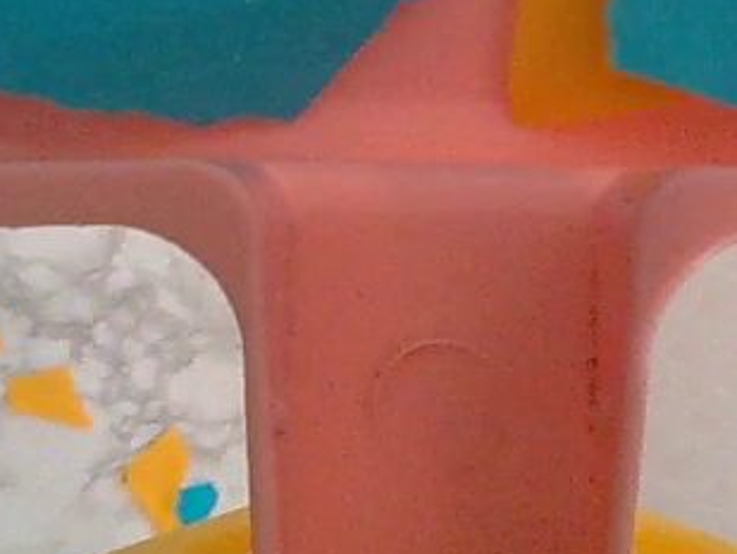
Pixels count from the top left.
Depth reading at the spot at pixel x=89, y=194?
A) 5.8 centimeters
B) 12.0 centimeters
A)
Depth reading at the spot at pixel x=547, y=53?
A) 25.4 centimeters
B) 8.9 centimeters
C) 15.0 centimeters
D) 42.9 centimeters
B)
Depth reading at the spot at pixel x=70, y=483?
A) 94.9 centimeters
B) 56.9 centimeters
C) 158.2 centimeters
B)
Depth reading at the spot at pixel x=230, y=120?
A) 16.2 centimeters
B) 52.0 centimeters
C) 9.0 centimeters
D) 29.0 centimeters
C)
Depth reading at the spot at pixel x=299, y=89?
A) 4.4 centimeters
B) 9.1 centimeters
B)
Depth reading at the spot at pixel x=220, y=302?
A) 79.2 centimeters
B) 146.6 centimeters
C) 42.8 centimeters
A)
